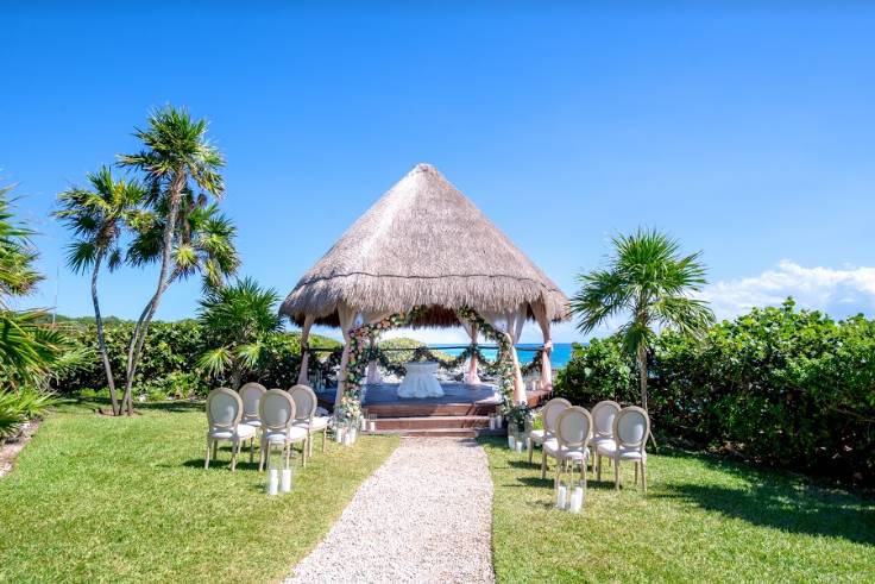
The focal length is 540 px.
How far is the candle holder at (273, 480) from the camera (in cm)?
664.8
